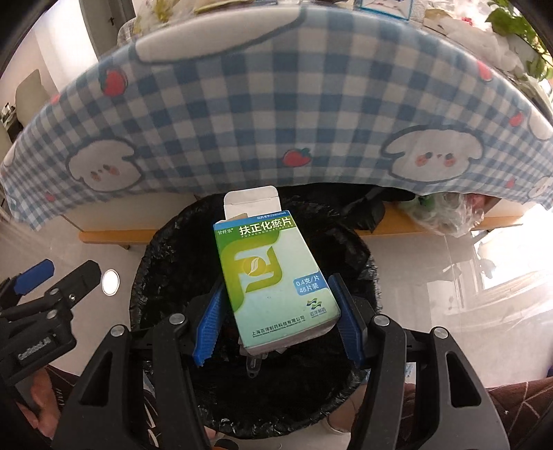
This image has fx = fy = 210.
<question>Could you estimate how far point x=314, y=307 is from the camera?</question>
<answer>9.3cm.</answer>
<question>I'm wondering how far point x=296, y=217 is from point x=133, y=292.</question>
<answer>21.7cm.</answer>
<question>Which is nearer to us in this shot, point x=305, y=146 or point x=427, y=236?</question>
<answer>Point x=305, y=146.</answer>
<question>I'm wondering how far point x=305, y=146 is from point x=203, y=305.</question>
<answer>13.2cm.</answer>
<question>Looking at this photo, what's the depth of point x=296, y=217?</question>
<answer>24.6cm.</answer>
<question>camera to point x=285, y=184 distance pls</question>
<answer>20.6cm.</answer>
